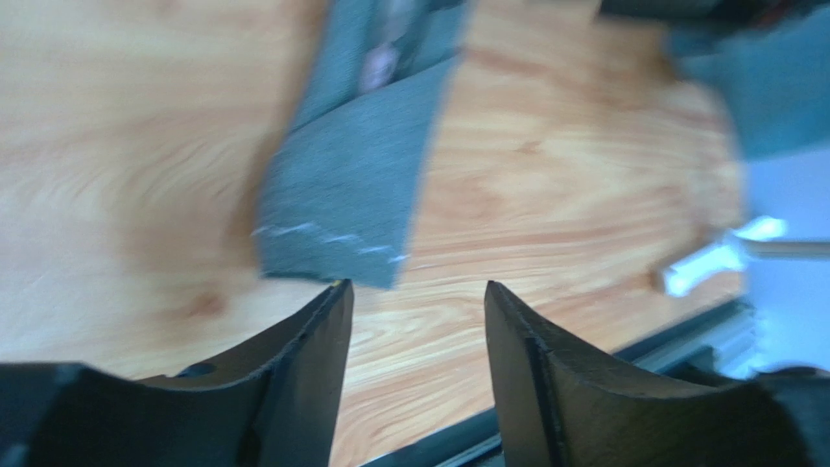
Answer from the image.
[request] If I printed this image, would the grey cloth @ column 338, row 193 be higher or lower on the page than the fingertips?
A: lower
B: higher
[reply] B: higher
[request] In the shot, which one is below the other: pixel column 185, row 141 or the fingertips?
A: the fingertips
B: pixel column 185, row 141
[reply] A: the fingertips
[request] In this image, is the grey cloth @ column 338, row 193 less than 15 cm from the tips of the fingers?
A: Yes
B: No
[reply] A: Yes
